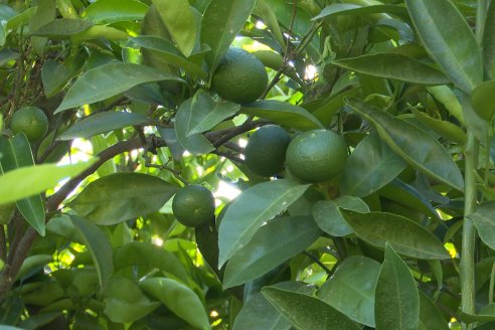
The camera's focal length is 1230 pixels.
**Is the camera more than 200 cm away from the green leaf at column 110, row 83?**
Nope.

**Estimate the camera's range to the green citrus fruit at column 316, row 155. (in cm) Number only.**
93.4

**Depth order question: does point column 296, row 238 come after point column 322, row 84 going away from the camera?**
Nope.

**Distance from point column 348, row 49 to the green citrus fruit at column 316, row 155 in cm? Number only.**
16.7

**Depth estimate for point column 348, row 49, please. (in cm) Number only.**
106.9

